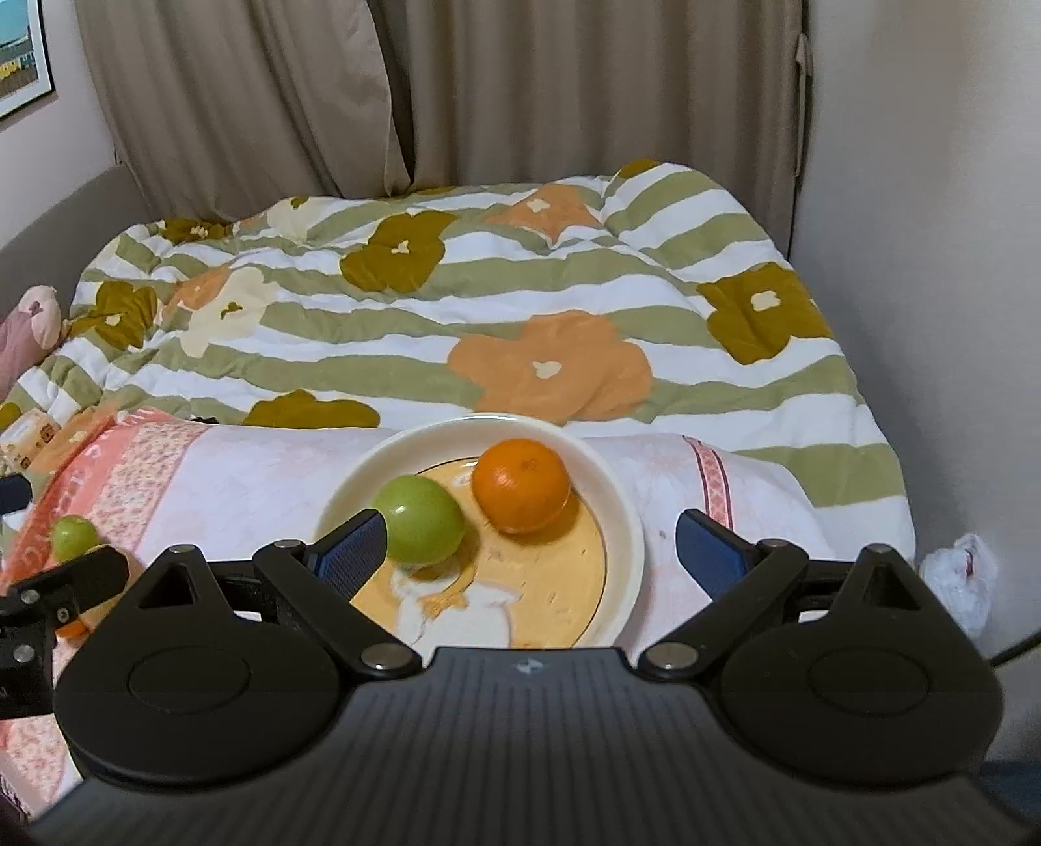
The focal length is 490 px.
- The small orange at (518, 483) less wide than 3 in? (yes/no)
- yes
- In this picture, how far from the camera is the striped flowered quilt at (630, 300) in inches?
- about 28.1 in
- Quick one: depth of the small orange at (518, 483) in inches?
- about 10.8 in
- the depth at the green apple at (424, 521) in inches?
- about 10.0 in
